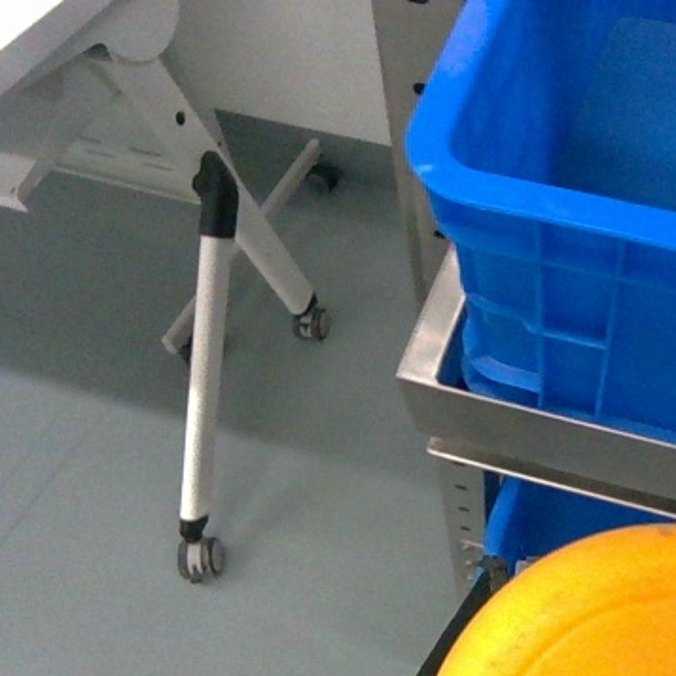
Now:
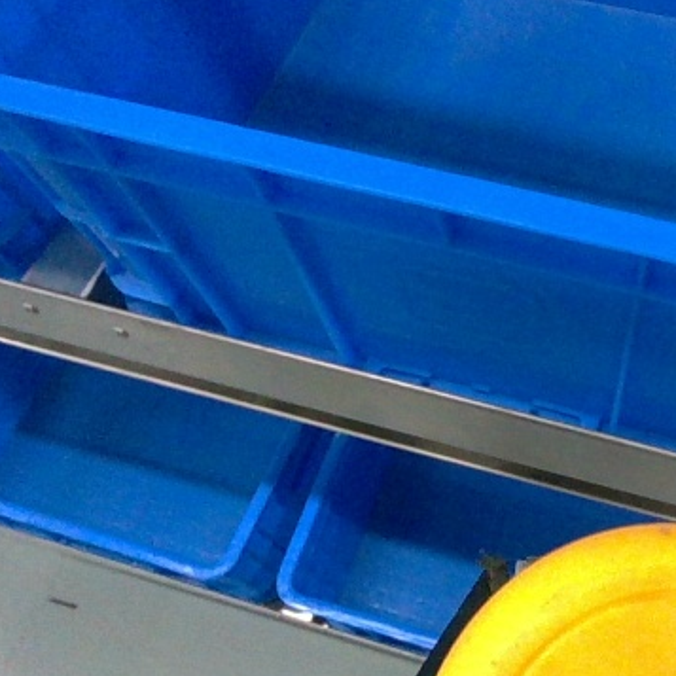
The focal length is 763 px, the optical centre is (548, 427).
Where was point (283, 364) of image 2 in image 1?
[661, 451]
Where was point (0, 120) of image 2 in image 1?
[527, 232]
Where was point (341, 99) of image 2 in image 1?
[636, 161]
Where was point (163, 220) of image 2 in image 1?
[637, 324]
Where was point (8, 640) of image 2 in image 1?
[137, 675]
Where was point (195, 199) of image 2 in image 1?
out of view
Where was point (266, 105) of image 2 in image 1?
[562, 166]
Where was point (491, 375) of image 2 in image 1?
out of view
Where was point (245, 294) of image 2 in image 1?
[660, 388]
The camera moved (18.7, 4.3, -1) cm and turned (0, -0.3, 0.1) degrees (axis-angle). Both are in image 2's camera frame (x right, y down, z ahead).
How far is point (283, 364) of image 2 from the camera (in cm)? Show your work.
In image 1: (661, 451)
Lens distortion: small
Without the rotation = (661, 451) rotated by (0, 0.3, -0.1) degrees = (665, 451)
Disparity in x = 665 - 283 = 382 px
Pixels from centre = 665 - 548 = 117 px
Depth = (focal length * move right - pixels from centre * move ahead) / disparity = (763 * 18.7 - 117 * (-1)) / 382 = (14268.1 - (-117)) / 382 = 14385.1 / 382 = 37.7 cm
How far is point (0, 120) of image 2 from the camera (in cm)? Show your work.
In image 1: (527, 232)
Lens distortion: small
Without the rotation = (527, 232) rotated by (0, 0.3, -0.1) degrees = (531, 232)
Disparity in x = 531 - 0 = 531 px
Pixels from centre = 531 - 548 = -17 px
Depth = (focal length * move right - pixels from centre * move ahead) / disparity = (763 * 18.7 - (-17) * (-1)) / 531 = (14268.1 - 17) / 531 = 14251.1 / 531 = 26.8 cm
